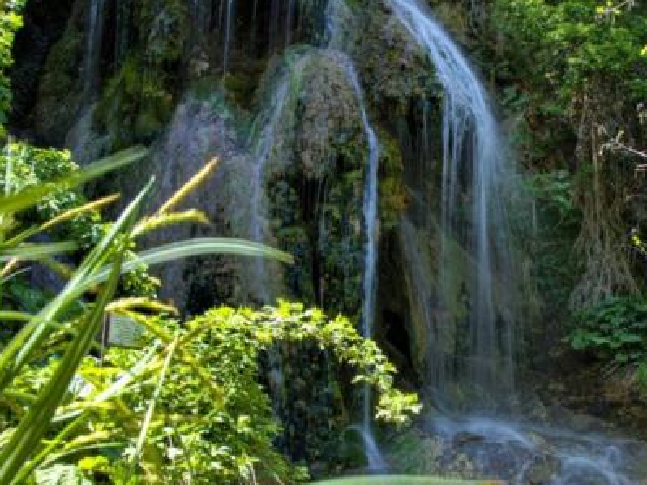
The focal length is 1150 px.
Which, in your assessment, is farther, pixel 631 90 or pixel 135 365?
pixel 631 90

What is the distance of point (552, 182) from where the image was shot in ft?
51.0

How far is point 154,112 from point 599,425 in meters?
6.30

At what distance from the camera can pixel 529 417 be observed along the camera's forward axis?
13.4 m

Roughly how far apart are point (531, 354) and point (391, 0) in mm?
4914

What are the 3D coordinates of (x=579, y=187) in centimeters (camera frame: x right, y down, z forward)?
(354, -77, 1564)

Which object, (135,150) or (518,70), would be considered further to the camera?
(518,70)

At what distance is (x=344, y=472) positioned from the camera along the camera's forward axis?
1030 centimetres

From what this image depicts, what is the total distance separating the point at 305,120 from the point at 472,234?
3.18 meters

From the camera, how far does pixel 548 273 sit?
15.5 m

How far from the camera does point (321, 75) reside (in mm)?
12803

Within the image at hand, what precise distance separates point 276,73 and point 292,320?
672 centimetres

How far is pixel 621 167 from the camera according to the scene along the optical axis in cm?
1581

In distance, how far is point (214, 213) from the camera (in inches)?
476

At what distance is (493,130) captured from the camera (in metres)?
15.2

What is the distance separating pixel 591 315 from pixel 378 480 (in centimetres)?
1411

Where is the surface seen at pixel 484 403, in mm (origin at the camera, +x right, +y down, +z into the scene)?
(1926, 1925, 13583)

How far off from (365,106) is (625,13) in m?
5.57

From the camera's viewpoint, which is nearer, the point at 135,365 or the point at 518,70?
the point at 135,365

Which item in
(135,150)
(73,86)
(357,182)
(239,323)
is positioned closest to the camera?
(135,150)

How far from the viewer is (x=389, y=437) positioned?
11.6 metres

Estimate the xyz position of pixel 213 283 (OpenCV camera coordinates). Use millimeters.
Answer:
(-1087, 409, 11577)

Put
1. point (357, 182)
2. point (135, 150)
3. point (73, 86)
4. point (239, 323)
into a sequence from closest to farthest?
point (135, 150) → point (239, 323) → point (357, 182) → point (73, 86)
